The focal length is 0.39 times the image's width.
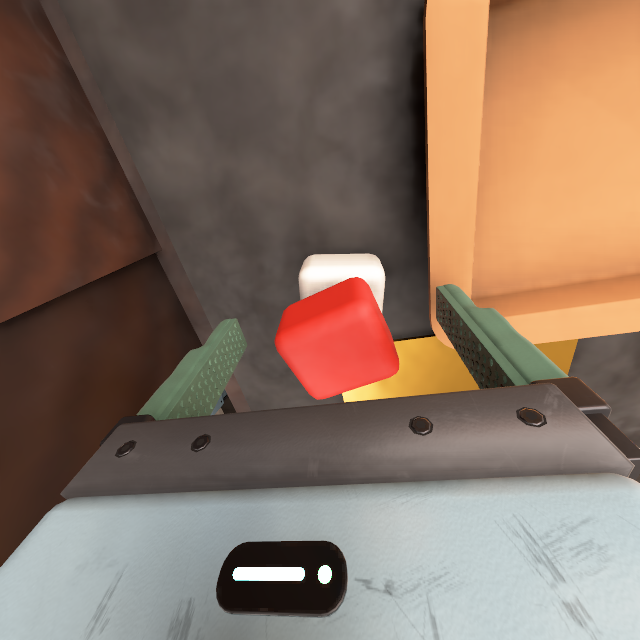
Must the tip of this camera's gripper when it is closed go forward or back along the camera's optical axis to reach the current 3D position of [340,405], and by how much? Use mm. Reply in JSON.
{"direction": "back", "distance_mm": 88}

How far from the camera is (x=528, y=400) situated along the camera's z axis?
5.5 centimetres

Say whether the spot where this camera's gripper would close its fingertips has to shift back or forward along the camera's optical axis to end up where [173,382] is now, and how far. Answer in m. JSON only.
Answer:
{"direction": "back", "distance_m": 0.042}

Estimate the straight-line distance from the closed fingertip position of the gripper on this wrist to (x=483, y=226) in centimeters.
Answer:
11.0

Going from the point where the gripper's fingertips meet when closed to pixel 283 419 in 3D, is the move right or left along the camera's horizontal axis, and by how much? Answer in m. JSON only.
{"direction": "left", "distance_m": 0.017}

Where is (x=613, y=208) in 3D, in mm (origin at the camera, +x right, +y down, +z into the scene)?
(170, -65, 155)

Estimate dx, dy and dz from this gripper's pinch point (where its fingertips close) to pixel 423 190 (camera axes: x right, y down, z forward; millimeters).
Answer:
(55, -77, 9)

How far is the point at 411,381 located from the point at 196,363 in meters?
0.174

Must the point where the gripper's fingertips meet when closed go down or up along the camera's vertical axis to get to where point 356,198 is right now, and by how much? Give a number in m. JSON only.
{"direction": "up", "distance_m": 0.074}

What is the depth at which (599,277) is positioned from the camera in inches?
6.84

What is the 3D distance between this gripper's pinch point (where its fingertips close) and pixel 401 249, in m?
0.071

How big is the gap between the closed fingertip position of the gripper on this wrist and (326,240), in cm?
5.9

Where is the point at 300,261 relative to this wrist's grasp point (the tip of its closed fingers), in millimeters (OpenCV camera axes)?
(-21, -40, 36)

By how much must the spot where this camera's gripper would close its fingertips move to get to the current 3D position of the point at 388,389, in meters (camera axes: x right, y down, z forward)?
(0.052, 0.062, 0.081)

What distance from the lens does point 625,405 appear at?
0.231m

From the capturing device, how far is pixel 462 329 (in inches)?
4.32

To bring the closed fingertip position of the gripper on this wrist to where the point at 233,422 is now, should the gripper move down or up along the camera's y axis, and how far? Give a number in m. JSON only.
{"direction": "down", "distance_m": 0.027}

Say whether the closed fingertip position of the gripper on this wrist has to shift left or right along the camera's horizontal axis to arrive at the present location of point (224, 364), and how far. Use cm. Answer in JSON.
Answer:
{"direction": "left", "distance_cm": 5.6}

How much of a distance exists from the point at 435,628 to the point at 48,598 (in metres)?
0.058

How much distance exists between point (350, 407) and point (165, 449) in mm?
45
